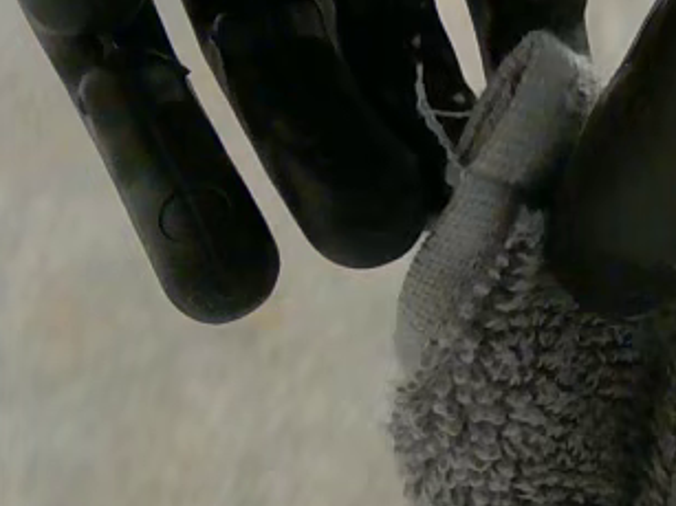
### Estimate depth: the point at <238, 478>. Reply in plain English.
Along the camera's viewing axis, the point at <238, 478> is 25.0 in out.

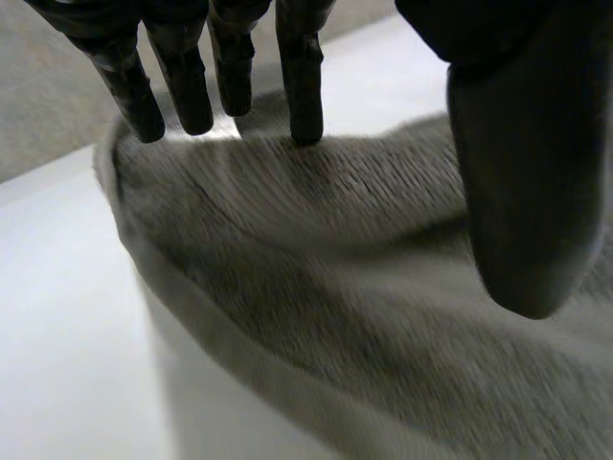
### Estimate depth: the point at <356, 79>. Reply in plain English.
Along the camera's viewing axis, the point at <356, 79> is 19.6 in out.

